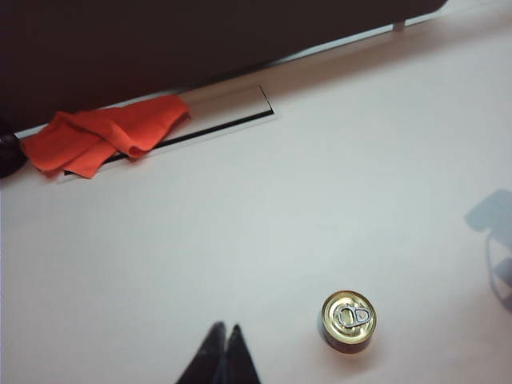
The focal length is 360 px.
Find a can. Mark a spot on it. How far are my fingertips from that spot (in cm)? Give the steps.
Where the fingertips would meet: at (227, 338), depth ≈ 9.5 cm
Can: at (349, 316), depth ≈ 34.1 cm
Ahead = object depth − fingertip depth = 34.1 − 9.5 = 24.6 cm
Right of the fingertips ≈ 9.0 cm
Down from the fingertips ≈ 7.8 cm
Straight-line distance = √(ahead² + right² + down²) = √(24.6² + 9.0² + 7.8²) = 27.3 cm
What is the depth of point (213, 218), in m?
0.522
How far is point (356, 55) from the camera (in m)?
0.728
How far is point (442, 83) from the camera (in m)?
0.639
